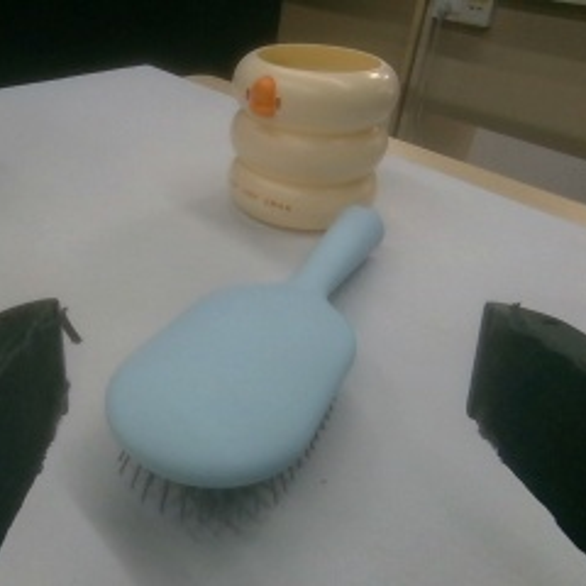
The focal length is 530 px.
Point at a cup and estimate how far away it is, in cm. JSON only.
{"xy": [316, 91], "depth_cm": 29.6}
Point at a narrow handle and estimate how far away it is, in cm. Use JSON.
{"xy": [355, 235], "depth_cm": 29.8}
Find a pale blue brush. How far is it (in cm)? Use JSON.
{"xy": [225, 389], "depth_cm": 18.7}
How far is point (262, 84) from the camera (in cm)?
30.3
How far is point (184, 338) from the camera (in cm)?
21.1
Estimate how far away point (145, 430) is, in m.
0.18
